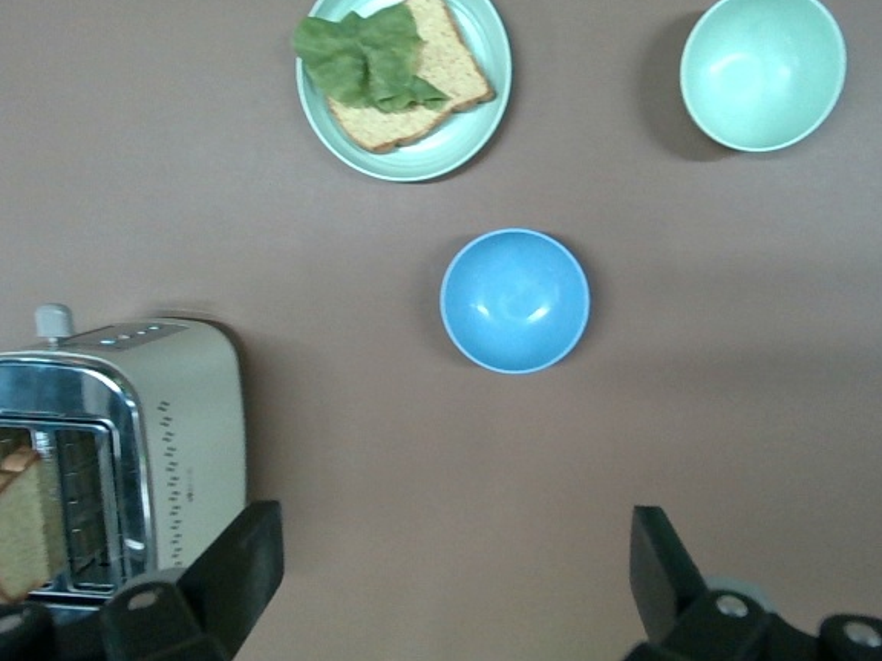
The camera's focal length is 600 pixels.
<question>Is the blue bowl at 515,288 small enough across to fit a 19 cm opening? Answer yes or no.</question>
<answer>yes</answer>
<question>Give an estimate of the distance between the green bowl at 763,61 and the blue bowl at 515,288. (Unit: centimetres) Answer in a sentence.</question>
<answer>They're about 31.0 cm apart.</answer>
<question>Compute the depth of the blue bowl at 515,288 in camera coordinates. (Unit: centimetres) Answer in a sentence.</question>
<answer>It's roughly 59.5 cm from the lens.</answer>
